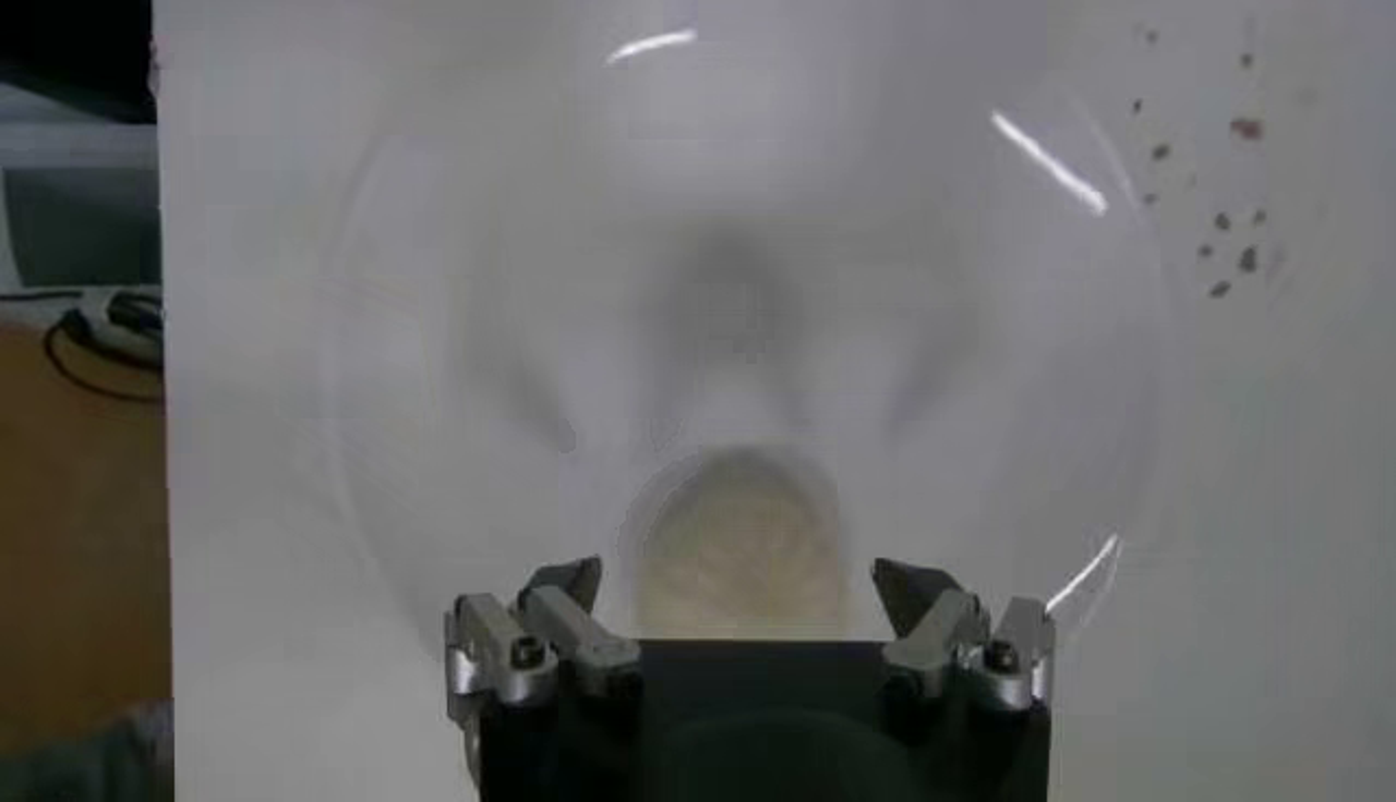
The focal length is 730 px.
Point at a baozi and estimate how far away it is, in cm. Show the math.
Location: (736, 545)
Edge pixels: (642, 547), (838, 547)
Apparent span = 838 - 642 = 196 px
Physical span ≈ 7.9 cm
Distance = focal length · physical span / apparent span = 730 · 7.9 / 196 = 29.4 cm
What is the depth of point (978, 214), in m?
0.293
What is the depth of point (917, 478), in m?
0.296
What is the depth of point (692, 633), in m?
0.286
